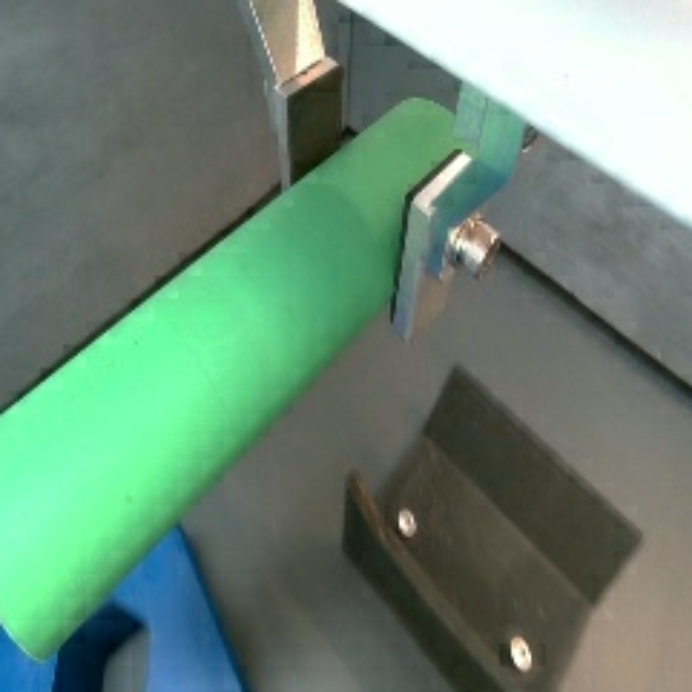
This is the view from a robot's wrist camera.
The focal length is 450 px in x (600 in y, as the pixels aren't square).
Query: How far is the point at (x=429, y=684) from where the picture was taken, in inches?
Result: 9.3 inches.
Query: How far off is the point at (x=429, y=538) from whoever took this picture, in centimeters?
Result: 26.3 centimeters.
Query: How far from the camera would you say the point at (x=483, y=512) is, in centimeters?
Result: 27.2 centimeters.
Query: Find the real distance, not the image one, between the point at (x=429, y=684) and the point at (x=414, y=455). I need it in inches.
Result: 3.8 inches.
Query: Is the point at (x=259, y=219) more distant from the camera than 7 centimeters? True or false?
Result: True.
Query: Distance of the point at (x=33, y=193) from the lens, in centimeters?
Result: 29.6 centimeters.
